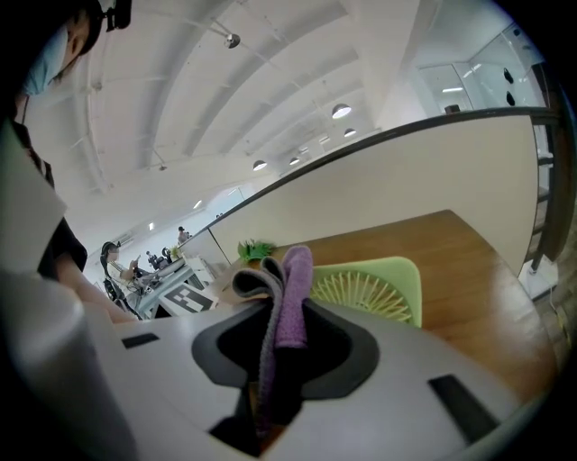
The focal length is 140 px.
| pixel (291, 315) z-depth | 9.0 cm. |
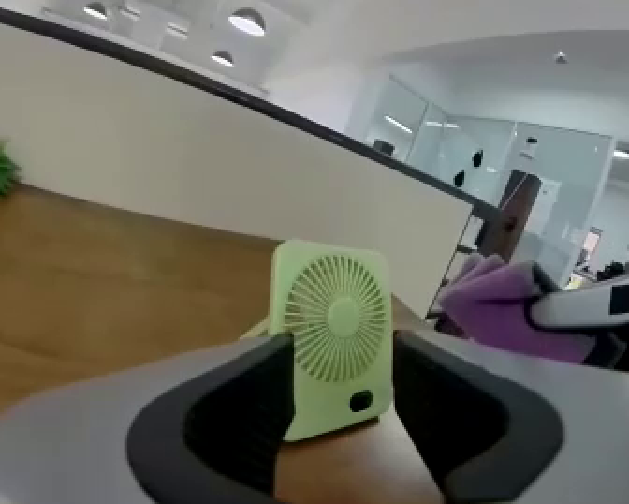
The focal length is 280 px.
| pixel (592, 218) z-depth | 221.8 cm. |
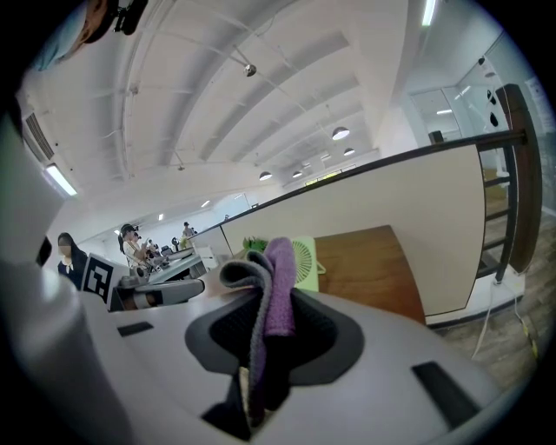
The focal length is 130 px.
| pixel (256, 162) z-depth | 556.0 cm. |
